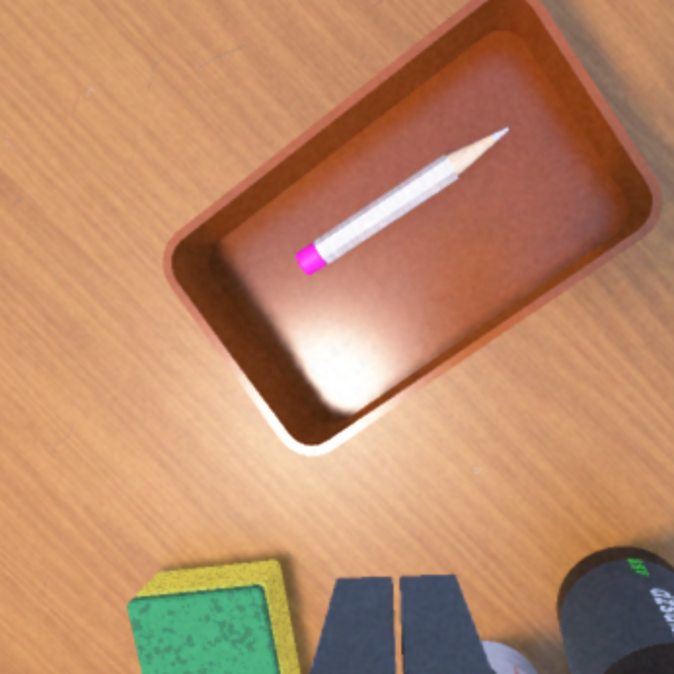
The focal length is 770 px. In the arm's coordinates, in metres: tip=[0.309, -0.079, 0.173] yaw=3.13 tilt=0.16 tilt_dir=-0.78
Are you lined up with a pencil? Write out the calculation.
Pencil: pixel (392, 205)
Spot straight below the gripper: (444, 381)
Gap right in the picture ≈ -0.019 m
Gap up in the picture ≈ 0.072 m
Picture right, in the arm's axes = (cos(yaw), sin(yaw)) = (cos(3.13), sin(3.13)) = (-1.000, 0.012)
Picture up, in the arm's axes = (-sin(yaw), cos(yaw)) = (-0.012, -1.000)
Move = gap right * picture right + gap up * picture up = -0.019 * (-1.000, 0.012) + 0.072 * (-0.012, -1.000) = (0.018, -0.072) m
New position = tip + move = (0.309, -0.079) + (0.018, -0.072) = (0.327, -0.151) m
Distance to move = sqrt(0.018^2 + (-0.072)^2) = 0.074 m
Lined up (within 0.02 m)? 0.074 >= 0.02, so no
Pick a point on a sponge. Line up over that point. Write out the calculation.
Sponge: pixel (213, 665)
Spot straight below the gripper: (444, 381)
Gap right in the picture ≈ -0.100 m
Gap up in the picture ≈ -0.114 m
Picture right, in the arm's axes = (cos(yaw), sin(yaw)) = (cos(3.13), sin(3.13)) = (-1.000, 0.012)
Picture up, in the arm's axes = (-sin(yaw), cos(yaw)) = (-0.012, -1.000)
Move = gap right * picture right + gap up * picture up = -0.100 * (-1.000, 0.012) + (-0.114) * (-0.012, -1.000) = (0.101, 0.113) m
New position = tip + move = (0.309, -0.079) + (0.101, 0.113) = (0.410, 0.034) m
Distance to move = sqrt(0.101^2 + 0.113^2) = 0.152 m
Lined up before the move (within 0.02 m)? 0.152 >= 0.02, so no
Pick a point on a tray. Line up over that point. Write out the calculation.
Tray: pixel (431, 248)
Spot straight below the gripper: (444, 381)
Gap right in the picture ≈ -0.005 m
Gap up in the picture ≈ 0.055 m
Picture right, in the arm's axes = (cos(yaw), sin(yaw)) = (cos(3.13), sin(3.13)) = (-1.000, 0.012)
Picture up, in the arm's axes = (-sin(yaw), cos(yaw)) = (-0.012, -1.000)
Move = gap right * picture right + gap up * picture up = -0.005 * (-1.000, 0.012) + 0.055 * (-0.012, -1.000) = (0.004, -0.055) m
New position = tip + move = (0.309, -0.079) + (0.004, -0.055) = (0.313, -0.134) m
Distance to move = sqrt(0.004^2 + (-0.055)^2) = 0.055 m
Lined up before the move (within 0.02 m)? 0.055 >= 0.02, so no
